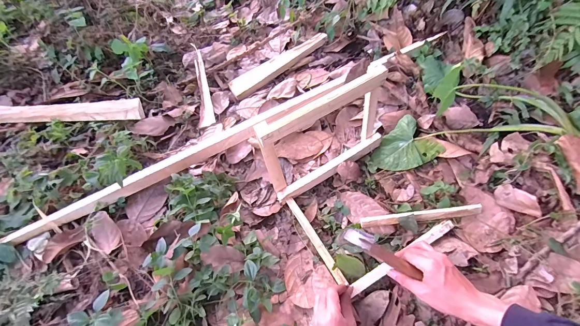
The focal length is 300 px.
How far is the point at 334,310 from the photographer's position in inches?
18.87

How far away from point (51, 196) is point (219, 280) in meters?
0.43

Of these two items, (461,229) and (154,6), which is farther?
(154,6)

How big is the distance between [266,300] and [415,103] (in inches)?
22.26

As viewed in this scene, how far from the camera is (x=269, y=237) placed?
0.67 metres

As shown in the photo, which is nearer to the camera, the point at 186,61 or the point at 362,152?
the point at 362,152

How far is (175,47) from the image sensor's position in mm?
1064

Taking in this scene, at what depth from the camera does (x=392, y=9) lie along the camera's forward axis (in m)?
0.93

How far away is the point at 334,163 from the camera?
0.71 metres

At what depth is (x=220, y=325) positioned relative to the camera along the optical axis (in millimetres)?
563

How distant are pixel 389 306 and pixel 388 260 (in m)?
0.10

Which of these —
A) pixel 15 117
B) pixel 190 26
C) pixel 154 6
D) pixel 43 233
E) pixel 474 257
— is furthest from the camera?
pixel 190 26

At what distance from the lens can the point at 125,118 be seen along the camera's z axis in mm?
808

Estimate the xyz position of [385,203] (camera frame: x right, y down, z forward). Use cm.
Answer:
(21.1, 8.9, 66.6)

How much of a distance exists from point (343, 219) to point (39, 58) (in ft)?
3.78

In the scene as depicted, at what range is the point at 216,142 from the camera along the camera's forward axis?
2.483ft

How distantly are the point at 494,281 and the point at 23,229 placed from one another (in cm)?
94.5

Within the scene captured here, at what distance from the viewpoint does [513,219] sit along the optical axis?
0.58m

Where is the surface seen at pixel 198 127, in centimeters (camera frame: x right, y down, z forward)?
(-26.5, -10.4, 86.8)

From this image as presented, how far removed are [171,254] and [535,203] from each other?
67.5 cm

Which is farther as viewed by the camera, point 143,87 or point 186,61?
point 186,61

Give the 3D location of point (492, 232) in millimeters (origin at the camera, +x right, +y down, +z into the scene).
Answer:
(386, 133, 574)

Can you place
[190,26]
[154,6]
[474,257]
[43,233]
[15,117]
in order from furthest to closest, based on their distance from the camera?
1. [190,26]
2. [154,6]
3. [15,117]
4. [43,233]
5. [474,257]
